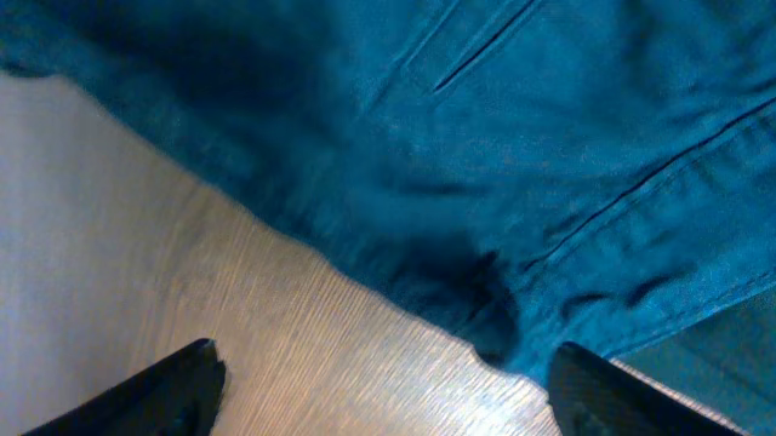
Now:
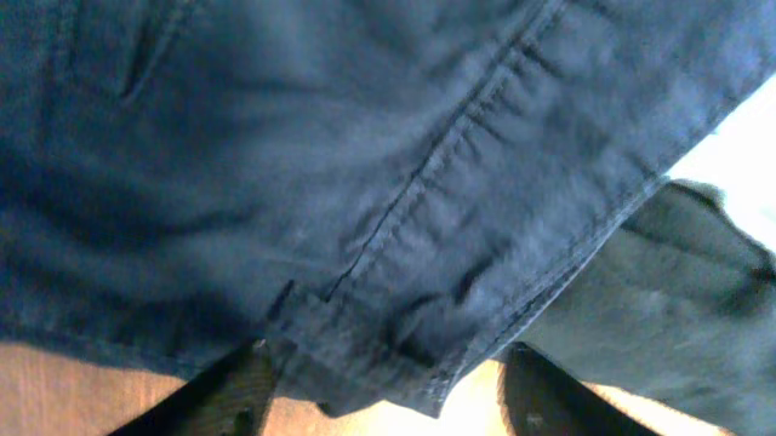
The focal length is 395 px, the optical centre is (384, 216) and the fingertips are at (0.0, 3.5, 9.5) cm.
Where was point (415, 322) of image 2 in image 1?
[587, 312]
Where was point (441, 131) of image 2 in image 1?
[662, 165]
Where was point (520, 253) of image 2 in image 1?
[699, 278]
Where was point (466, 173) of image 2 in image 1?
[668, 203]
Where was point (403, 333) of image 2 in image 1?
[576, 317]
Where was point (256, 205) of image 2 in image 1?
[485, 190]
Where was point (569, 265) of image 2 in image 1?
[739, 298]
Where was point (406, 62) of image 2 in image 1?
[656, 109]
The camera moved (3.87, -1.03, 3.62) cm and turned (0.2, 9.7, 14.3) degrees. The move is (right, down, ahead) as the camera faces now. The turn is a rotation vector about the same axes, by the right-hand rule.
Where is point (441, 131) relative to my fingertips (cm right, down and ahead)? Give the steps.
Match in image 1: (662, 165)
Lens distortion: small
Without the rotation = (662, 165) rotated by (-0.2, -9.7, -14.3) degrees = (554, 118)
Shift in x = 554 - 441 = 113 px
Pixels from centre = 554 - 384 = 170 px
Depth = (focal length × move right - pixels from centre × move ahead) / shift = (395 × 3.87 - 170 × 3.62) / 113 = (1528.65 - 615.4) / 113 = 913.25 / 113 = 8.1 cm
Right of the camera = (x - centre x) × depth / focal length = (441 - 384) × 8.1 / 395 = 1.2 cm
Down from the camera = (y - centre y) × depth / focal length = (131 - 216) × 8.1 / 395 = -1.7 cm
From the fingertips = (right, down, depth) - fingertips = (1.2, -1.7, 8.1) - (0.0, 3.5, 9.5) = (1.2, -5.2, -1.4) cm
Would closing now pinch that exact spot? no
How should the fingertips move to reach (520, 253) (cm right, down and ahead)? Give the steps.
Match in image 1: (699, 278)
Lens distortion: small
Without the rotation = (699, 278) rotated by (-0.2, -9.7, -14.3) degrees = (607, 209)
Shift in x = 607 - 520 = 87 px
Pixels from centre = 607 - 384 = 223 px
Depth = (focal length × move right - pixels from centre × move ahead) / shift = (395 × 3.87 - 223 × 3.62) / 87 = (1528.65 - 807.26) / 87 = 721.39 / 87 = 8.3 cm
Right of the camera = (x - centre x) × depth / focal length = (520 - 384) × 8.3 / 395 = 2.9 cm
Down from the camera = (y - centre y) × depth / focal length = (253 - 216) × 8.3 / 395 = 0.8 cm
From the fingertips = (right, down, depth) - fingertips = (2.9, 0.8, 8.3) - (0.0, 3.5, 9.5) = (2.9, -2.7, -1.2) cm
Would closing now pinch that exact spot? no
